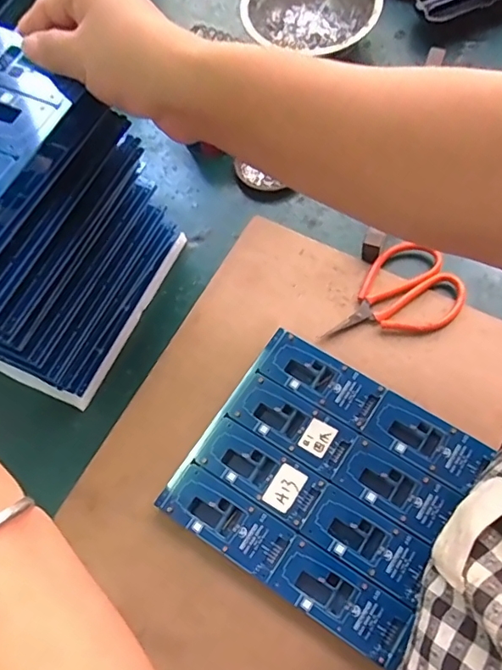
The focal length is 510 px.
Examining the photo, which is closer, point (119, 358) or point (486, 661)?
point (486, 661)

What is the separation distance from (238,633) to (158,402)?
17.8 centimetres

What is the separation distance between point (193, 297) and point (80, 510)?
18.9cm

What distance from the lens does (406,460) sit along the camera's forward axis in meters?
0.346

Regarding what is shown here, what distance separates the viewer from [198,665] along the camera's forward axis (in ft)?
1.070

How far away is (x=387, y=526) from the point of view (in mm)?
329

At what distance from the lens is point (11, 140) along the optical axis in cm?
31.2

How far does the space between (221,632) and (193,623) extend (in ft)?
0.067

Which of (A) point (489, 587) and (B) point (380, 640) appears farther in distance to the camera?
(B) point (380, 640)

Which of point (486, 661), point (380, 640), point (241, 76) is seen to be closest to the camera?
point (486, 661)

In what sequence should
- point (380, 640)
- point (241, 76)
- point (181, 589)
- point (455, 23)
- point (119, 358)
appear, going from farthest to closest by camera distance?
point (455, 23) → point (119, 358) → point (181, 589) → point (380, 640) → point (241, 76)

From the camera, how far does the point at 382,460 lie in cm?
34.9

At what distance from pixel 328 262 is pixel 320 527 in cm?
21.5

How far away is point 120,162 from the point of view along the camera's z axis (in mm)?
382

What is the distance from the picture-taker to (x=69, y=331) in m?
0.385

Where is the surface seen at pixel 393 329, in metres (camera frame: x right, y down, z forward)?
(0.112, -0.003, 0.398)

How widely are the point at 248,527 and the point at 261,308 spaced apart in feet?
0.567

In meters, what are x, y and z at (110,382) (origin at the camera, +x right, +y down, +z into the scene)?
(-0.111, 0.040, 0.421)

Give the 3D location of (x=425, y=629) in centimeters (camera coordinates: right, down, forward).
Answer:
(8.1, 13.8, 22.1)

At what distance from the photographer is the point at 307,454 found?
358 mm

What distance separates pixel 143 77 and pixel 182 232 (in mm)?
176

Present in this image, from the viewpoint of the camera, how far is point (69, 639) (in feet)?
0.655

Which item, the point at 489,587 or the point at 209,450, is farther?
the point at 209,450
